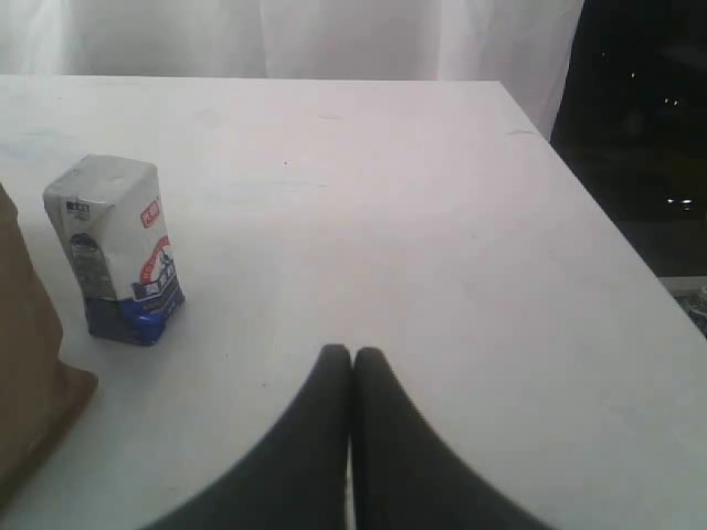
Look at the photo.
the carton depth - 12 inches.
